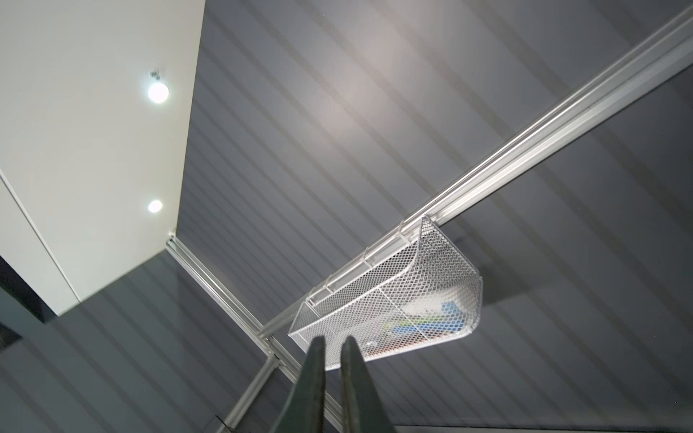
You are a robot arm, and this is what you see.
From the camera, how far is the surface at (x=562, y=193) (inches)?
Roughly 11.4 inches
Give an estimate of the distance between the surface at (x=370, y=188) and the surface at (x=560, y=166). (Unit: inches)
Roughly 9.4 inches
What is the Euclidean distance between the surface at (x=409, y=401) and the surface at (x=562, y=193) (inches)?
Roughly 25.2 inches
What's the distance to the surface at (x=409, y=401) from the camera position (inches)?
Roughly 26.3 inches
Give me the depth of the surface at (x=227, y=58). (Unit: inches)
Roughly 16.7 inches
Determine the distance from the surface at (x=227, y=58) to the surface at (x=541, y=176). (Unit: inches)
Roughly 19.7 inches
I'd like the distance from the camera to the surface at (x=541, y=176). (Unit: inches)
Roughly 11.4 inches
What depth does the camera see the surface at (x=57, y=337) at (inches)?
Roughly 26.0 inches
